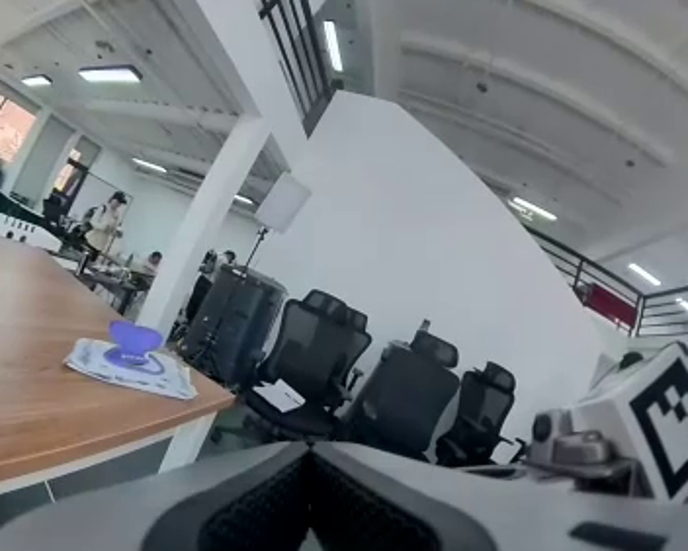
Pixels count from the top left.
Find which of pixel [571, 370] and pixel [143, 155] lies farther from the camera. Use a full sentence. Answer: Of pixel [571, 370] and pixel [143, 155], the more remote from the camera is pixel [143, 155].
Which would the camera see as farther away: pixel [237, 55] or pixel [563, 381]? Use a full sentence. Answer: Of pixel [237, 55] and pixel [563, 381], the more distant from the viewpoint is pixel [563, 381].
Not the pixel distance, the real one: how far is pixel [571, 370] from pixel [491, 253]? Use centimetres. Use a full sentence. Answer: distance from pixel [571, 370] to pixel [491, 253] is roughly 146cm
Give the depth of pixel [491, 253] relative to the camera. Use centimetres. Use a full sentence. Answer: The estimated depth of pixel [491, 253] from the camera is 292cm.
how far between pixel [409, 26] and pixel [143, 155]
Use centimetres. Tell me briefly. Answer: Straight-line distance, pixel [409, 26] to pixel [143, 155]: 517cm.
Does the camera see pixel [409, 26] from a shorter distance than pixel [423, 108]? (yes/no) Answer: yes
